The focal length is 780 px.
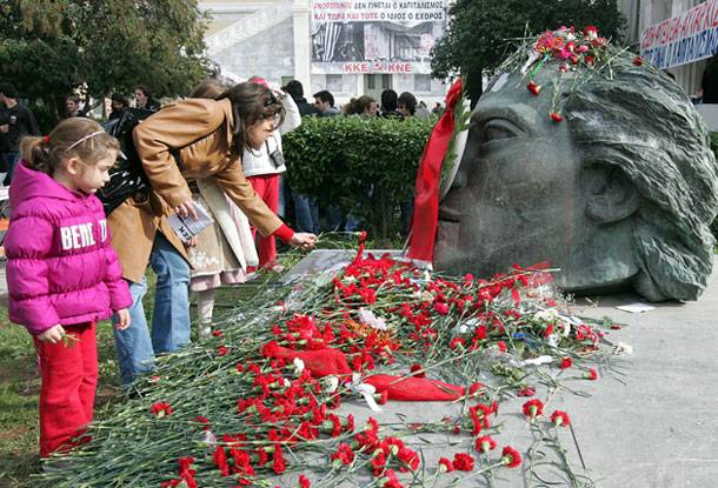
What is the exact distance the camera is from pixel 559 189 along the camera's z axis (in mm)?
3826

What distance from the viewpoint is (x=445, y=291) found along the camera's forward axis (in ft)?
12.1

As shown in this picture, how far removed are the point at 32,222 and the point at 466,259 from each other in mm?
2123

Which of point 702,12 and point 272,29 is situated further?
point 272,29

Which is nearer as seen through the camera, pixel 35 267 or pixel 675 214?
pixel 35 267

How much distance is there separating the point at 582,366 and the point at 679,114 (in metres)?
1.43

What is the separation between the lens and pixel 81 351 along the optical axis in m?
2.94

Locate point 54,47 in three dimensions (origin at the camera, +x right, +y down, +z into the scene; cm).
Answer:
(-815, -527, 2084)

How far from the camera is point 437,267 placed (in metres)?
4.07

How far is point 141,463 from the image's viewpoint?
2350 mm

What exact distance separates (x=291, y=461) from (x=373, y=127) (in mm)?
5825

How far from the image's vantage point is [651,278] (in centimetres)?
385

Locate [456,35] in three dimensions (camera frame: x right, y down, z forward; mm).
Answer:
(2861, -6139, 22922)

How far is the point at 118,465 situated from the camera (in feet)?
7.79

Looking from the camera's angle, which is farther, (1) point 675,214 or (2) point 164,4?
(2) point 164,4

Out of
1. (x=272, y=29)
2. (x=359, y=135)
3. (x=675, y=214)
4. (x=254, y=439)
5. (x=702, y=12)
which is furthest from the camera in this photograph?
(x=272, y=29)

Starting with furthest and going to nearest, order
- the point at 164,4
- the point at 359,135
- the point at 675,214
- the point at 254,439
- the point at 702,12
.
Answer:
the point at 164,4 → the point at 702,12 → the point at 359,135 → the point at 675,214 → the point at 254,439

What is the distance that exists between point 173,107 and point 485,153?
1.58m

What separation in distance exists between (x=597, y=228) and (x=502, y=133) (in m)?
0.68

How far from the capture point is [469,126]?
3988 millimetres

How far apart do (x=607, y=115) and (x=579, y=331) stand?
1.12 m

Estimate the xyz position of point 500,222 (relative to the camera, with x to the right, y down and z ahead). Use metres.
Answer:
(0.71, -0.11, 3.92)

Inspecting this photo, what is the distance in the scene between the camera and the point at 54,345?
2830 mm
